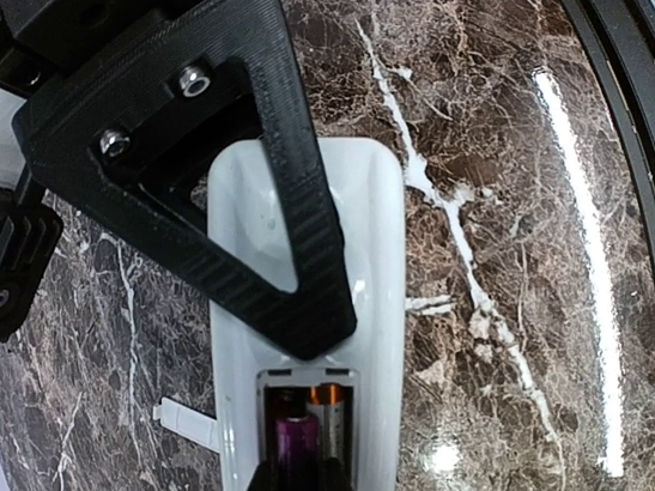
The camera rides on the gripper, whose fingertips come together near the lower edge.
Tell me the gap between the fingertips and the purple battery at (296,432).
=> around 15 mm
